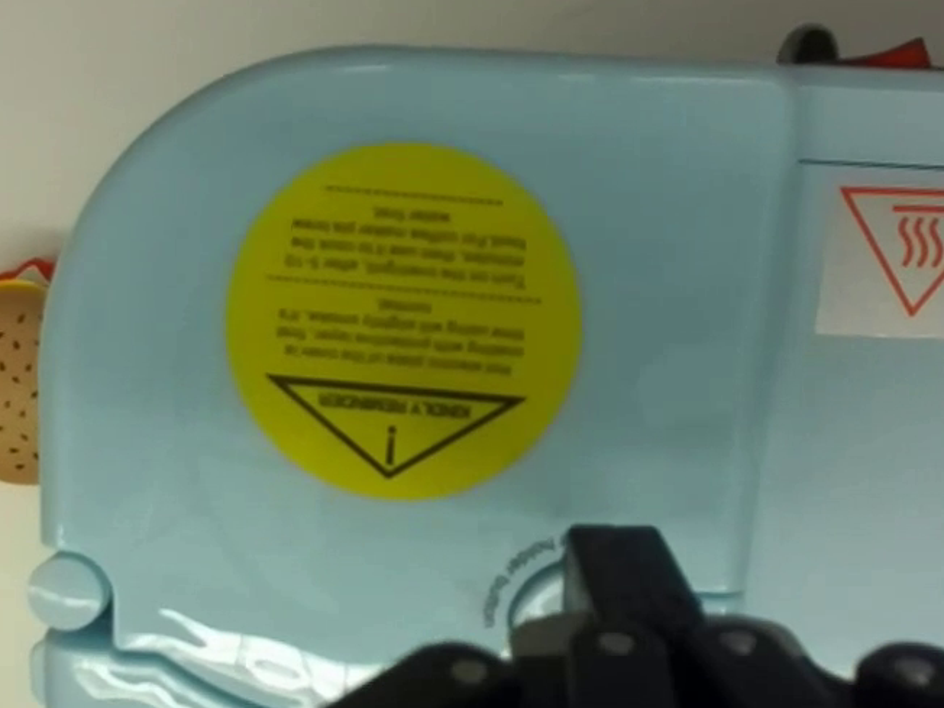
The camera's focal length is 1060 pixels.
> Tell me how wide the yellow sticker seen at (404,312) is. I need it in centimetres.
About 6.4 cm
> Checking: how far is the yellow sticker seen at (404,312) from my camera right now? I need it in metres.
About 0.192 m
